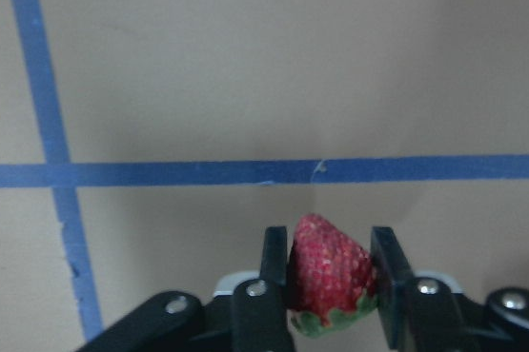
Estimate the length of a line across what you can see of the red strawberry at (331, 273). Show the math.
Actual size ≈ 3.4 cm
Edge pixels: (330, 223), (333, 329)
Size in pixels = √((333 - 330)² + (329 - 223)²) = 106 px
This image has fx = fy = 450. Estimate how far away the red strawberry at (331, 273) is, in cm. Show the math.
Distance = focal length · actual size / size in pixels = 450 · 3.4 / 106 = 14.4 cm
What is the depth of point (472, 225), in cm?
17.3
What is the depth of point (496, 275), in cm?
18.0
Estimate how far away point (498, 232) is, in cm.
17.4
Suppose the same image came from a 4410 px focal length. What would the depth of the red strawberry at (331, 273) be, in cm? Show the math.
Distance = focal length · actual size / size in pixels = 4410 · 3.4 / 106 = 141.5 cm
